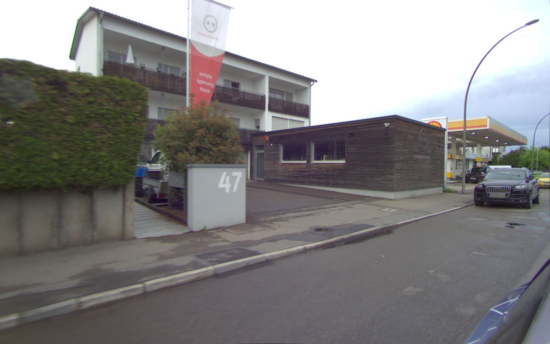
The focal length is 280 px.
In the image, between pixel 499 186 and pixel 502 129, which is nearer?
pixel 499 186

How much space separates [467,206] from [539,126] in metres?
40.8

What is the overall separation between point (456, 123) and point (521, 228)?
2272 centimetres

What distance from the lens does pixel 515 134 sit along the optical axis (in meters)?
31.5

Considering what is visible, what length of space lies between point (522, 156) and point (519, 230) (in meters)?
86.0

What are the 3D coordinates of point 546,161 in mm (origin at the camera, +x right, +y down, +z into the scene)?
(59685, -1466, 61543)

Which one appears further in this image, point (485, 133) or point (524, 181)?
point (485, 133)

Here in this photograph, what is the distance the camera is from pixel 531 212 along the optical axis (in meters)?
10.3

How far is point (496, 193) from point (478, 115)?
15847mm

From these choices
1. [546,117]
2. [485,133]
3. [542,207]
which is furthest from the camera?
[546,117]

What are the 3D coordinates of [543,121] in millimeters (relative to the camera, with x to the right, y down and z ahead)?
(37552, -6320, 39279)

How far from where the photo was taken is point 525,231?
714 cm

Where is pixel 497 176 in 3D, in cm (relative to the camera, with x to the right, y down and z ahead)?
(1182, 37, 1487)

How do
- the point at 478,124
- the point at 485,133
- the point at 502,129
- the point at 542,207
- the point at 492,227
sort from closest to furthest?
the point at 492,227, the point at 542,207, the point at 478,124, the point at 502,129, the point at 485,133

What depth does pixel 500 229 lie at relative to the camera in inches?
289

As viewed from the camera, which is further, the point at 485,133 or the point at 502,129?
the point at 485,133

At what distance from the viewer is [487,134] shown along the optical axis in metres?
31.3

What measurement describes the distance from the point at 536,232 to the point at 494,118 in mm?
22839

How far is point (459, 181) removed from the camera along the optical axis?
97.6 ft

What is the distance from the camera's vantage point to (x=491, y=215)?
973 centimetres

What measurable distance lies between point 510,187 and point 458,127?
17.0 metres

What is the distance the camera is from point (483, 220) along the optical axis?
8.46 metres

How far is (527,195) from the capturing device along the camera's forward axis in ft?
37.9
